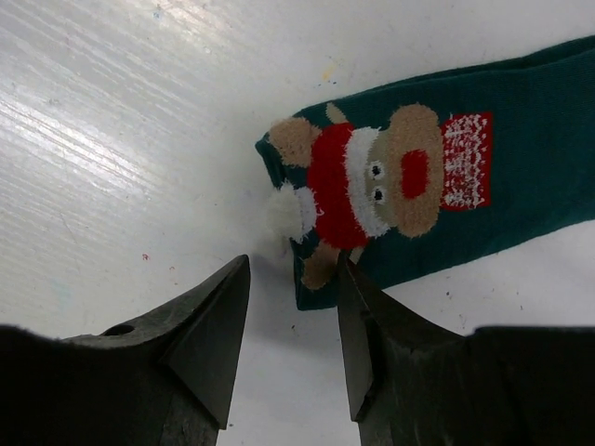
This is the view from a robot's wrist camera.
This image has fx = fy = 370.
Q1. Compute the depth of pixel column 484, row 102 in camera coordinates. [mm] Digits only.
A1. 150

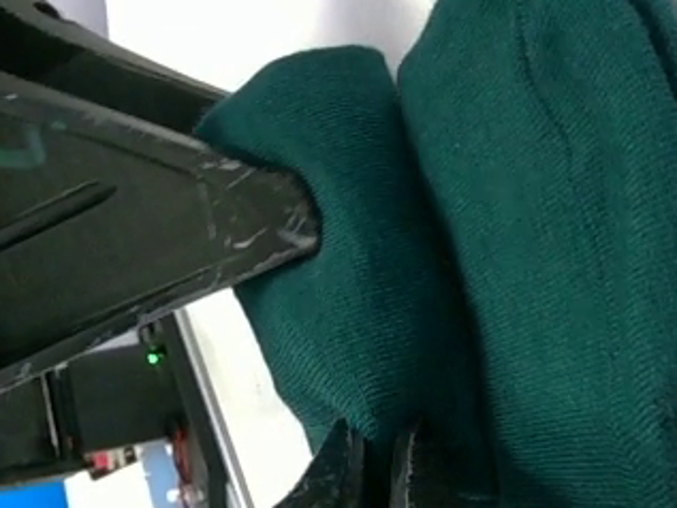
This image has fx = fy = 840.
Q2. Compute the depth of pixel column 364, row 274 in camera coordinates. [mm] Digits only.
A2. 134

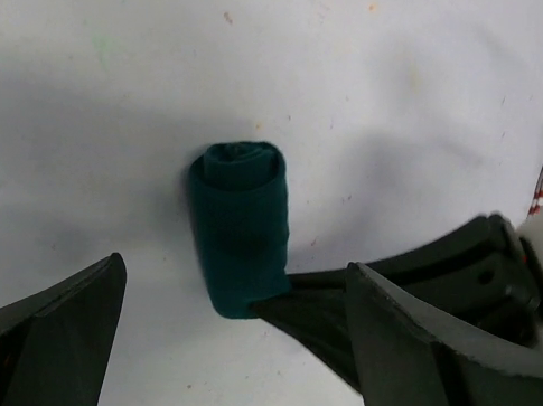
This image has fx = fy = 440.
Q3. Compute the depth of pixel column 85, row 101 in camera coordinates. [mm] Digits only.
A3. 177

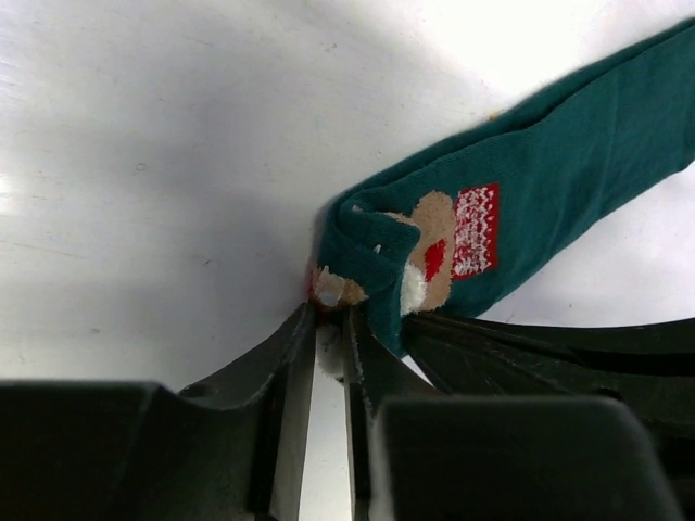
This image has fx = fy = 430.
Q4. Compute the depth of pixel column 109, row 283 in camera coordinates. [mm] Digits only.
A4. 115

